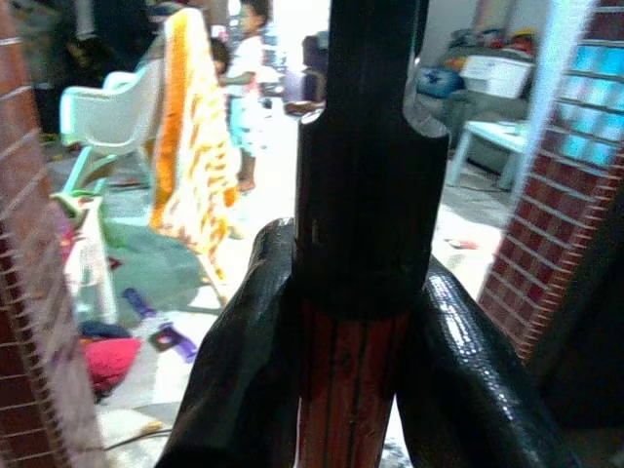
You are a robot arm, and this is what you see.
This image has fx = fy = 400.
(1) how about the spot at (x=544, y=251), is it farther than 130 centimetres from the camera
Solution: nope
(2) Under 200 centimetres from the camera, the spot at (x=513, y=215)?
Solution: yep
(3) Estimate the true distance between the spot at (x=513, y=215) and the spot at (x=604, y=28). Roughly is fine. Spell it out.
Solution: thirty-seven centimetres
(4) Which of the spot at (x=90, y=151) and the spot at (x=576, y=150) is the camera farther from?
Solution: the spot at (x=90, y=151)
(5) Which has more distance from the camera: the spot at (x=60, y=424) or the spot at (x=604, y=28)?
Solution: the spot at (x=604, y=28)
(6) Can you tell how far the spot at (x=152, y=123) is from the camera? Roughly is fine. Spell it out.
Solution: one hundred four centimetres
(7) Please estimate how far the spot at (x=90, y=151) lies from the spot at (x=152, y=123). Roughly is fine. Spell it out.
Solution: eighteen centimetres
